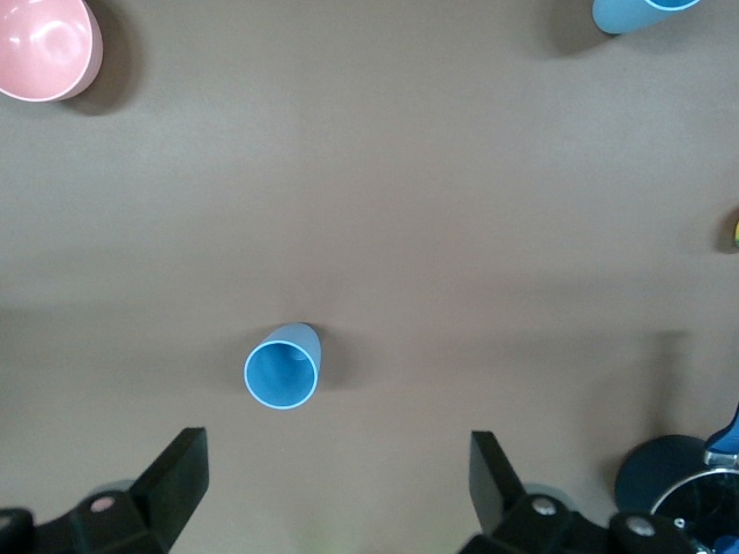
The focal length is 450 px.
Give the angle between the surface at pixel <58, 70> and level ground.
8°

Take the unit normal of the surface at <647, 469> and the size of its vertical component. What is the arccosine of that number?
86°

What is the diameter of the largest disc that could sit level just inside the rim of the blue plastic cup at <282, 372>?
7.1 cm

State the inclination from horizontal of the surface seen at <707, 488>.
3°

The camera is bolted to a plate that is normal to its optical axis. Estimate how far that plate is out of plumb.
78°

